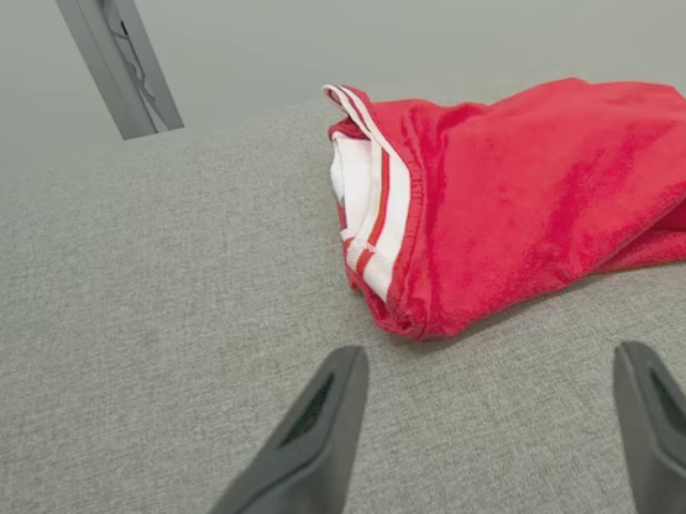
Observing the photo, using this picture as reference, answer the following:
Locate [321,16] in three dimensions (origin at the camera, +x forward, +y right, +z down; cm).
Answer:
(74.6, -2.0, -27.4)

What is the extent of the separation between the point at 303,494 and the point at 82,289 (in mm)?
239

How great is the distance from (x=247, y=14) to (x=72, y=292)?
20.81 inches

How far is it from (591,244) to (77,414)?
195 millimetres

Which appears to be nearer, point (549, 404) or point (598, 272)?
point (549, 404)

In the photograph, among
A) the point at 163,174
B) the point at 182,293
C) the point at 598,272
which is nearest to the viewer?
the point at 598,272

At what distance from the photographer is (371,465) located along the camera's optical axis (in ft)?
0.614

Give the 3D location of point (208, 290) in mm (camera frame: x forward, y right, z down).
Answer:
(272, -54, 15)

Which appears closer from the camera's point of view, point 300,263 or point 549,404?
point 549,404

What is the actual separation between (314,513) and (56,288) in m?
0.248

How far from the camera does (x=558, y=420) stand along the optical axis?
0.185 metres

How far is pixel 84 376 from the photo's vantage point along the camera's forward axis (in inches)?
9.59

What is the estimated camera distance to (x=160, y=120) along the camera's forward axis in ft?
2.603

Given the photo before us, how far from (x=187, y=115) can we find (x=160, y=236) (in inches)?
19.98

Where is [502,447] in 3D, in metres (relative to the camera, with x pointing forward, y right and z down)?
(0.182, 0.049, 0.060)

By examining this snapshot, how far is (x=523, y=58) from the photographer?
78.7cm

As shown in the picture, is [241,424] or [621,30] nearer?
[241,424]

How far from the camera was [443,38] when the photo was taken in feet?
2.522

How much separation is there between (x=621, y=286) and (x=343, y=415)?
177 mm

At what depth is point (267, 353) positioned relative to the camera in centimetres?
23.3

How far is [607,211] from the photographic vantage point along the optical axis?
0.234 meters

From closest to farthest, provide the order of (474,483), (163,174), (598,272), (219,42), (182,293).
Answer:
(474,483) < (598,272) < (182,293) < (163,174) < (219,42)

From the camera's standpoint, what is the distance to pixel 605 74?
2.637ft
